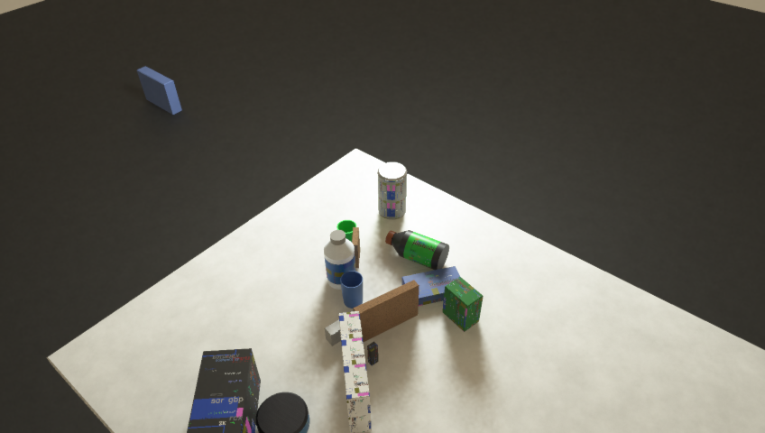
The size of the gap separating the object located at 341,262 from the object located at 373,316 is 0.115 metres.
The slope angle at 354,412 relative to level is 90 deg.
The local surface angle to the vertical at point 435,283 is 90 deg.
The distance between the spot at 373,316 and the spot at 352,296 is 0.082 metres.
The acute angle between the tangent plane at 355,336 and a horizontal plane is 0 deg.
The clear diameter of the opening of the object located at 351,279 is 0.041 metres.
